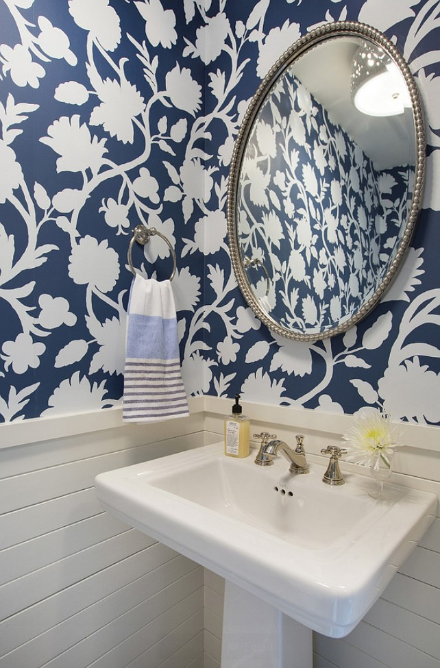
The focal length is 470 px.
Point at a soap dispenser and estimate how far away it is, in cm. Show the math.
Location: (236, 431)
Endpoints: (236, 394), (236, 456)
Apparent size = 456 - 394 = 62 px
Physical size ≈ 17.0 cm
Distance = focal length * physical size / apparent size = 470 * 17.0 / 62 = 128.9 cm
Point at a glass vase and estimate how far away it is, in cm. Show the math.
Location: (381, 475)
Endpoints: (378, 498), (384, 454)
Apparent size = sqrt((384 - 378)^2 + (498 - 454)^2) = 44 px
Physical size ≈ 9.6 cm
Distance = focal length * physical size / apparent size = 470 * 9.6 / 44 = 102.5 cm
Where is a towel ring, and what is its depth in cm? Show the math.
Location: (144, 239)
Endpoints: (133, 233), (176, 266)
Apparent size = sqrt((176 - 133)^2 + (266 - 233)^2) = 54 px
Physical size ≈ 15.4 cm
Distance = focal length * physical size / apparent size = 470 * 15.4 / 54 = 134.0 cm
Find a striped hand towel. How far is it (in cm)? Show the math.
Location: (153, 355)
Endpoints: (150, 278), (154, 421)
Apparent size = sqrt((154 - 150)^2 + (421 - 278)^2) = 143 px
Physical size ≈ 39.1 cm
Distance = focal length * physical size / apparent size = 470 * 39.1 / 143 = 128.5 cm
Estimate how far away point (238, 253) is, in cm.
140.7
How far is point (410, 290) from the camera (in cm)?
106.9
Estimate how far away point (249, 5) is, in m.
1.366
